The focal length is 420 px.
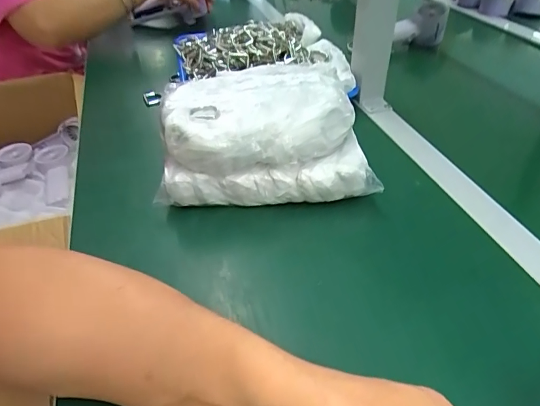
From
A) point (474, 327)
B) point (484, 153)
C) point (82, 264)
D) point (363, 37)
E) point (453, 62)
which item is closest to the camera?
point (82, 264)

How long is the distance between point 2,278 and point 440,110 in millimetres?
1069

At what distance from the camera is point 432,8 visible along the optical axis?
0.739 m

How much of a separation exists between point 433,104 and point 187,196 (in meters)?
0.853

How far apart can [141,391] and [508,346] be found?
0.389 metres

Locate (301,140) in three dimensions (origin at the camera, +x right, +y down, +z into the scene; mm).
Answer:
(30, -61, 406)

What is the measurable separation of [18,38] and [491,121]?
1128 mm

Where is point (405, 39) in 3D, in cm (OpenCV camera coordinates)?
(25.7, -31.1, 79.1)

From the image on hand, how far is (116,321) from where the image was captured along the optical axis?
0.245 meters

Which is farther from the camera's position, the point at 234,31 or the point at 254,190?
the point at 234,31

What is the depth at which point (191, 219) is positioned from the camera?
45.6cm

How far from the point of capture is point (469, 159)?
1182 mm

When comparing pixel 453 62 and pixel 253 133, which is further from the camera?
pixel 453 62

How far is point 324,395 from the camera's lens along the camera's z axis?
20.3cm

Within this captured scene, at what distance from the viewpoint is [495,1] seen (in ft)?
3.013

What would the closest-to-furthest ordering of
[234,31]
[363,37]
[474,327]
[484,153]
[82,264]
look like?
1. [82,264]
2. [474,327]
3. [363,37]
4. [234,31]
5. [484,153]

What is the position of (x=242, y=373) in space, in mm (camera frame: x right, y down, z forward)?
(-15, 89, 217)

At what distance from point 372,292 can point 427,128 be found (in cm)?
81.8

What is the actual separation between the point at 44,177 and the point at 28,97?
0.479ft

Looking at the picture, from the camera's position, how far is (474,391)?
44.8 cm

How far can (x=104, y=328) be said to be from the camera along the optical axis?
0.799 ft

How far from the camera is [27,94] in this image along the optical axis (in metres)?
0.742

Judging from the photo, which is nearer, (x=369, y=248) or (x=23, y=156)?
(x=369, y=248)
